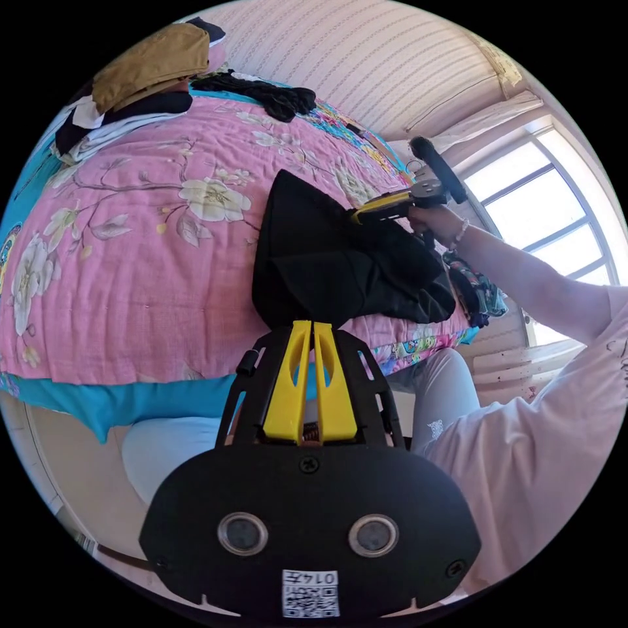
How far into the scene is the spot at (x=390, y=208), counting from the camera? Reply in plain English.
Roughly 0.243 metres from the viewpoint.
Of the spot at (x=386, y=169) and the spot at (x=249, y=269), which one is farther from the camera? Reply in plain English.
It's the spot at (x=386, y=169).
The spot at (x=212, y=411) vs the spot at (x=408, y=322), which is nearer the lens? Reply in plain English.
The spot at (x=212, y=411), by the look of it.
